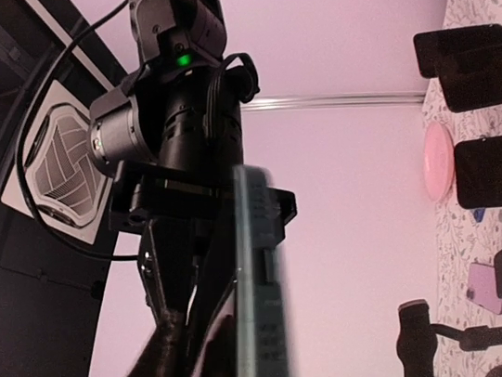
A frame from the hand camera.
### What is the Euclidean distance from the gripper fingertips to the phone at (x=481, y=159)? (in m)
Approximately 0.308 m

